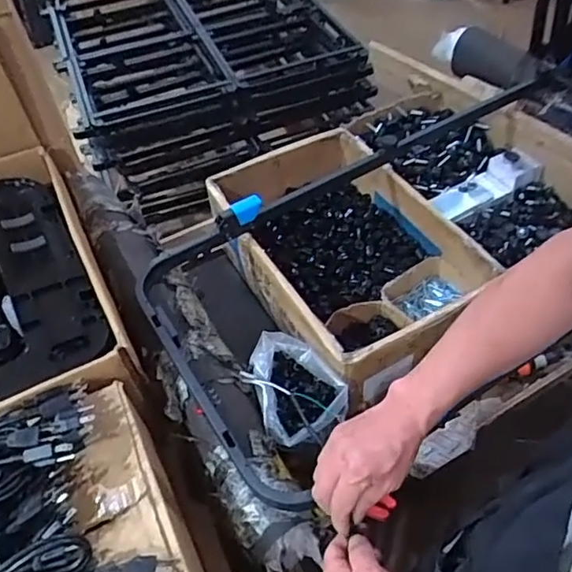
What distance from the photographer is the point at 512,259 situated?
1055 millimetres

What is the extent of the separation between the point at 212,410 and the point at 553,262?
46.3 cm

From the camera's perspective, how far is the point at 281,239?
120.6cm

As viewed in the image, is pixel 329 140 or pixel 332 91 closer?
pixel 329 140

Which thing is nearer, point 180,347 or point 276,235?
point 180,347

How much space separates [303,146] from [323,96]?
41.06 inches

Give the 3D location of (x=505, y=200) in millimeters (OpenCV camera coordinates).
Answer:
(457, -178, 1144)

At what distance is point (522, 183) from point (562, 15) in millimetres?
362

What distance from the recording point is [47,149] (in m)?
1.143

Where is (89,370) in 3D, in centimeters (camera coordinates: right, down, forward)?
(-26.5, 11.4, 74.9)

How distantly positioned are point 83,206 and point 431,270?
0.699 m

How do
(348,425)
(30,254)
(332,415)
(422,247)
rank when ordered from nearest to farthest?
(348,425) < (332,415) < (30,254) < (422,247)

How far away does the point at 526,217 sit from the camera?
1111 millimetres

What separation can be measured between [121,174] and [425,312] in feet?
4.512

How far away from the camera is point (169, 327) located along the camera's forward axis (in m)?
0.853

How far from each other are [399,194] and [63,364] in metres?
0.699

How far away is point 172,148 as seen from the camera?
204.9cm

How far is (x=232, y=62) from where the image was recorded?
2.406 meters

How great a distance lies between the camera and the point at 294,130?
7.181 ft

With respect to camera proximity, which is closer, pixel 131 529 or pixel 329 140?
pixel 131 529

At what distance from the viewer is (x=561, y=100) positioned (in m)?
1.172

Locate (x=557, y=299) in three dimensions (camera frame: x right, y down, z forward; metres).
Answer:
(0.269, 0.013, 0.543)

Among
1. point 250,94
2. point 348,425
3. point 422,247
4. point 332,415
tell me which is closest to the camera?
point 348,425
